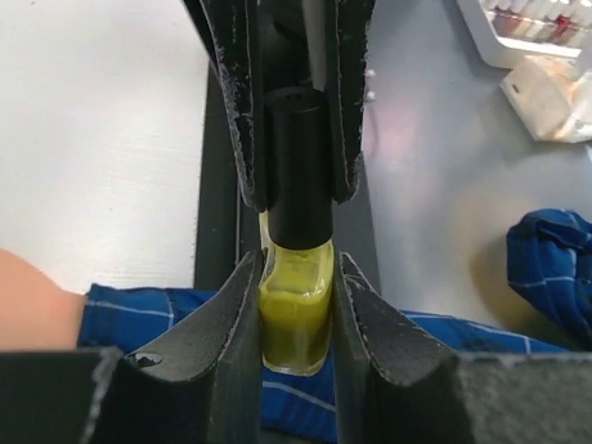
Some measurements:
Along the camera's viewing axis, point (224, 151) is 488 millimeters out.
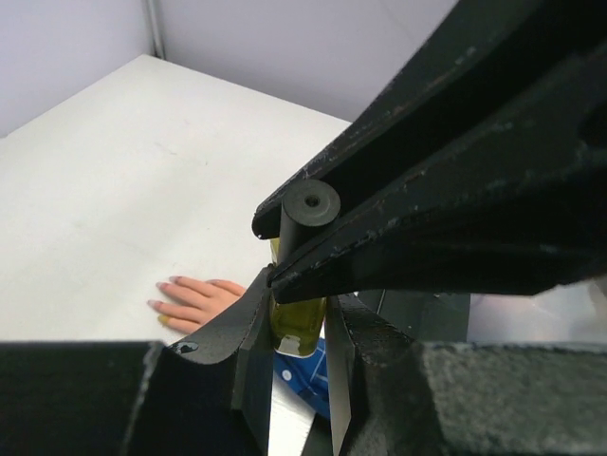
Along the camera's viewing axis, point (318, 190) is 92 millimeters out.
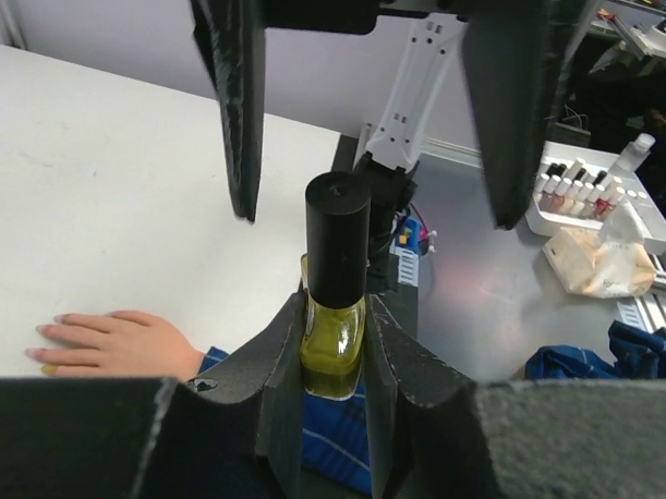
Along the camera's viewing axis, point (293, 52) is 802 millimeters out.
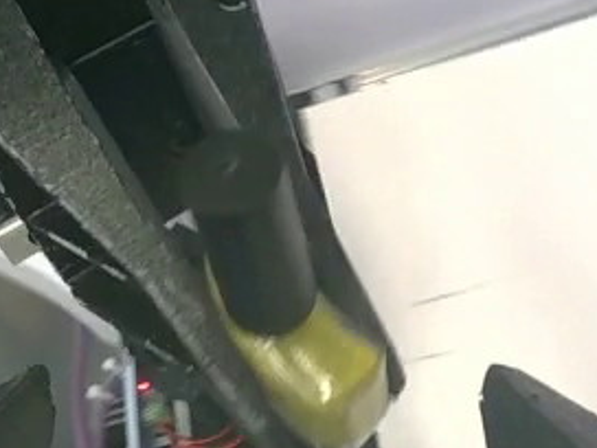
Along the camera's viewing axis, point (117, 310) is 190 millimeters out.
